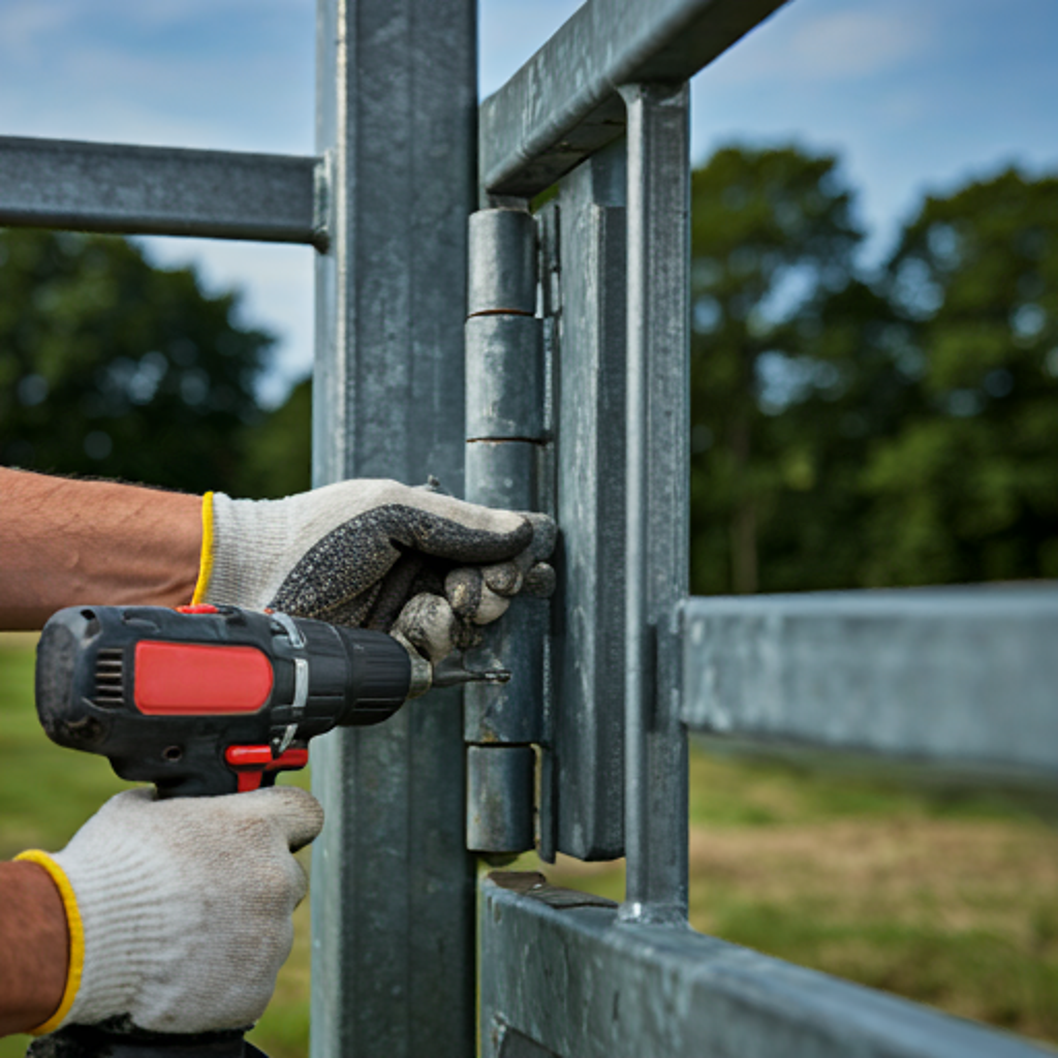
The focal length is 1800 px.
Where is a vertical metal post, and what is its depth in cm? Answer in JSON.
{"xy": [654, 501], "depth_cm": 85.3}
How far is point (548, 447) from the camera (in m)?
1.051
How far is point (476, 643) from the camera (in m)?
1.044
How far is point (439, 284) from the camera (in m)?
1.101
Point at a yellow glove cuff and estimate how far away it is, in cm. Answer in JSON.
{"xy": [75, 937], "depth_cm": 89.9}
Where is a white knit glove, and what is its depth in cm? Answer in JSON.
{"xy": [377, 558], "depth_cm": 104.6}
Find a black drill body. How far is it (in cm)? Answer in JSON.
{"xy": [207, 689], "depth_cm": 93.9}
